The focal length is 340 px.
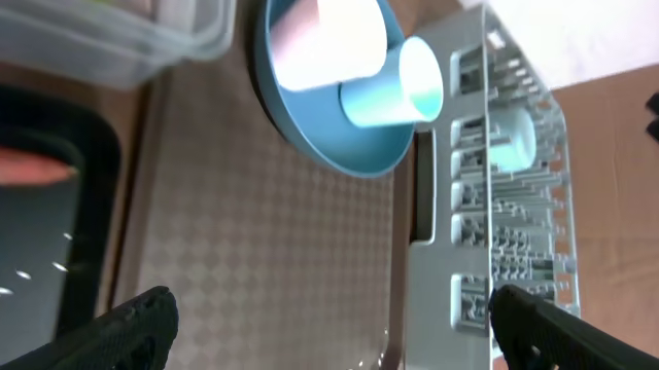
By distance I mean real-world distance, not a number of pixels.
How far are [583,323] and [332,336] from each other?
279 millimetres

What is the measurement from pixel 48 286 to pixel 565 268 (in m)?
0.842

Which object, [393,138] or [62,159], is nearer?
[62,159]

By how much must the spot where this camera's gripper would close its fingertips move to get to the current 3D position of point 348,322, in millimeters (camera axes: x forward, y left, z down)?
(241, -17, 104)

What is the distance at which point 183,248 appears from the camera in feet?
0.743

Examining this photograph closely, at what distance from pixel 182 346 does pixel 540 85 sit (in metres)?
0.691

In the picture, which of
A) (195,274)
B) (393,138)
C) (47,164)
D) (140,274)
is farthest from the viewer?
(393,138)

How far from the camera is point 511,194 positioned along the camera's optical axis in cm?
64.5

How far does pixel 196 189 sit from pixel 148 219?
0.037m

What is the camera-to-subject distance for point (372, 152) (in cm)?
34.7

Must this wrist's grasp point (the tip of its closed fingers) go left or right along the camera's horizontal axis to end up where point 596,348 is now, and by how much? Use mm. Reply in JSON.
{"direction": "right", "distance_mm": 49}

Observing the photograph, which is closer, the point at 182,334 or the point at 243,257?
the point at 182,334

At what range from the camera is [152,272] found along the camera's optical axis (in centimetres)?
21.1

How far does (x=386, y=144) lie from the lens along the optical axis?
1.163 ft

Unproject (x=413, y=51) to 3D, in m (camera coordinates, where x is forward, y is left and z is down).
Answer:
(0.309, -0.075, -0.124)

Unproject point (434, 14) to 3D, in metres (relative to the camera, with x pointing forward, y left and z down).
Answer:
(0.543, -0.166, -0.280)

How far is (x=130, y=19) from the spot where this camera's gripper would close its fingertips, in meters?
0.131

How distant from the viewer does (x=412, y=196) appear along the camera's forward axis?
0.437 metres

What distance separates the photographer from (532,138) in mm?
548

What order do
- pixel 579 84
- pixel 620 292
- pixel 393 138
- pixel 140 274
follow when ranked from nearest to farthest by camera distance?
1. pixel 140 274
2. pixel 393 138
3. pixel 620 292
4. pixel 579 84

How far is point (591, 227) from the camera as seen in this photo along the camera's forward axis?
81.0 centimetres

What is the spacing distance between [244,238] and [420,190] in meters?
0.256

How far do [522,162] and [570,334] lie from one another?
518mm

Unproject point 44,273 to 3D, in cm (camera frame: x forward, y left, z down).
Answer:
(17.3, 15.1, 4.6)

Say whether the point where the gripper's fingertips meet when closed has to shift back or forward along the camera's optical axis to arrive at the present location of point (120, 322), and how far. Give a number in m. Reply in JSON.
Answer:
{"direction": "back", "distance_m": 0.024}

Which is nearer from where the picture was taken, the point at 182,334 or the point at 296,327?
the point at 182,334

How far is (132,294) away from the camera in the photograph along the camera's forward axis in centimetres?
20.1
